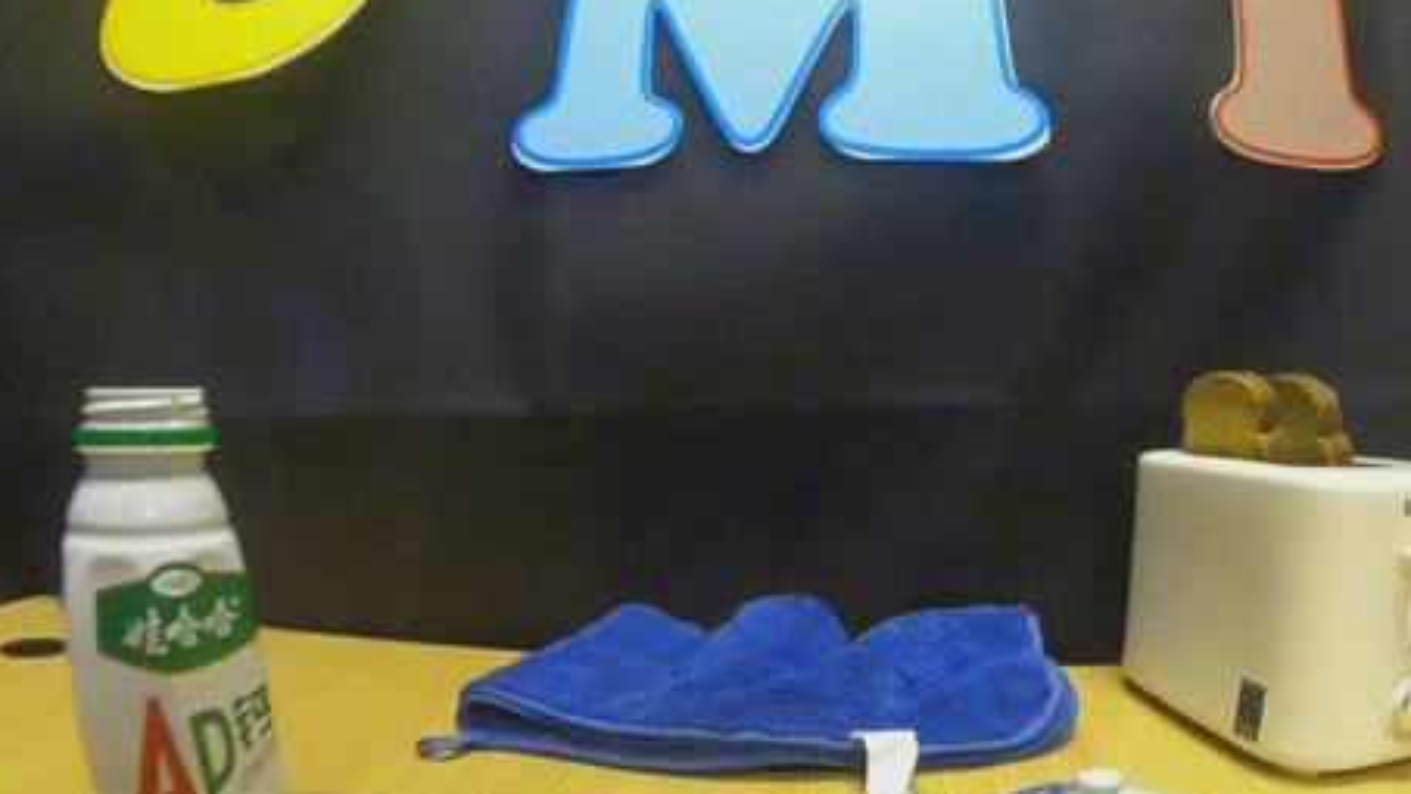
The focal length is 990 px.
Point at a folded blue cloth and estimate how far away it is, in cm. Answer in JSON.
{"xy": [774, 686], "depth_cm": 46.6}
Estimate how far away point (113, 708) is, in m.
0.19
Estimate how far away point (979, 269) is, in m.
0.63
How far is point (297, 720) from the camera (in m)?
0.48
